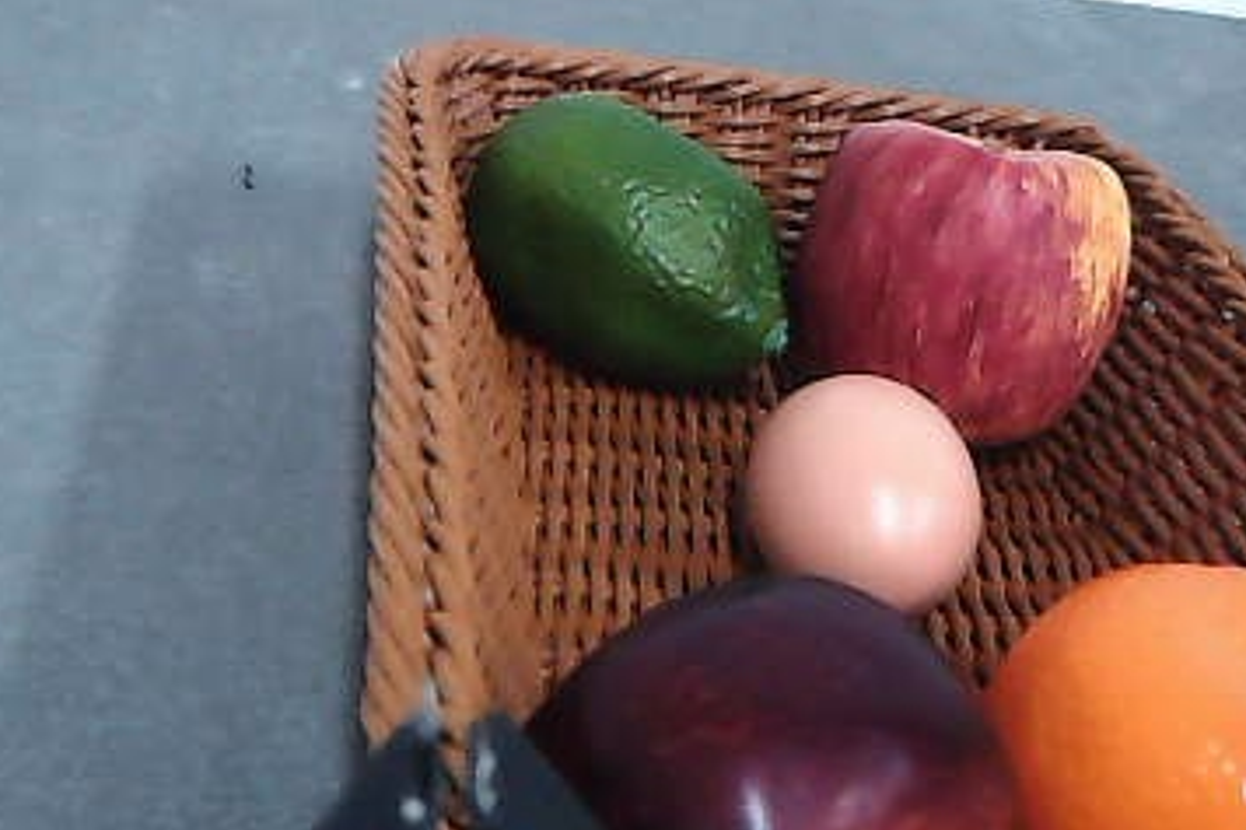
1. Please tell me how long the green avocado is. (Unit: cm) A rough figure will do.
Roughly 8 centimetres.
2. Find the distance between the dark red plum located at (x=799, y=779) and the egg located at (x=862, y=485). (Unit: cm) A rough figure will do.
Roughly 10 centimetres.
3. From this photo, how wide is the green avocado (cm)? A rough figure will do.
Roughly 6 centimetres.
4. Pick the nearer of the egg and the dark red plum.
The dark red plum.
